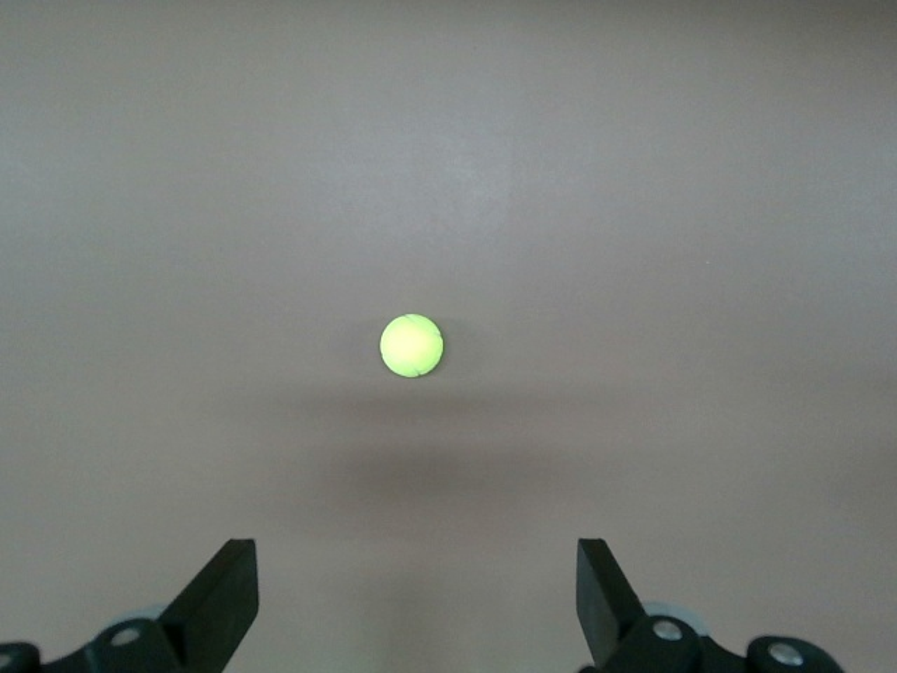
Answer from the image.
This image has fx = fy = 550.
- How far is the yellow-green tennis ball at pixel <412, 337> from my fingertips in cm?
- Around 40.2 cm, I'd say.
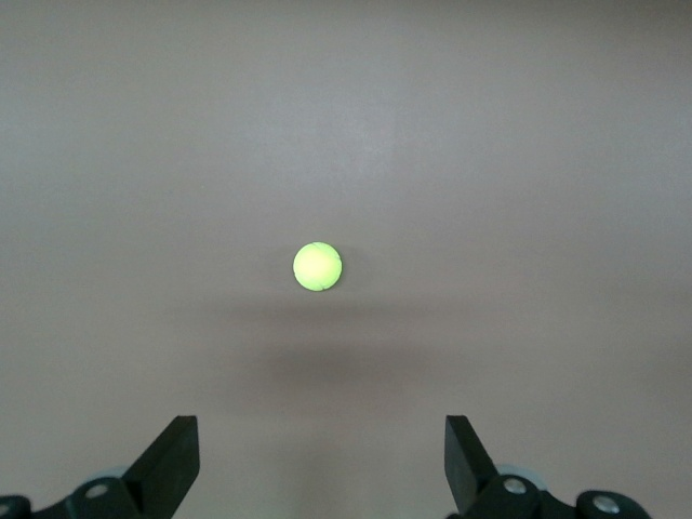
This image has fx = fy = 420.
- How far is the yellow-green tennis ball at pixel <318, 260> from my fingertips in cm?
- Around 40.2 cm, I'd say.
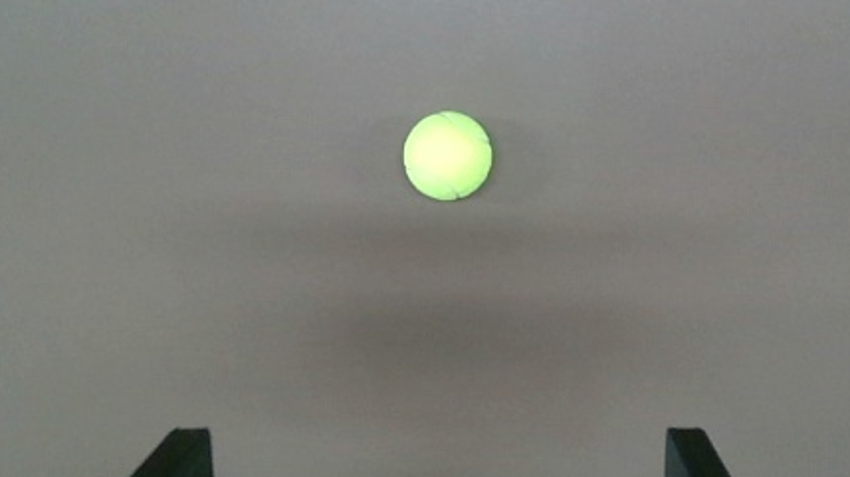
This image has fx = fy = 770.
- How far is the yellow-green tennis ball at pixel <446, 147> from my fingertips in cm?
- Around 40.2 cm, I'd say.
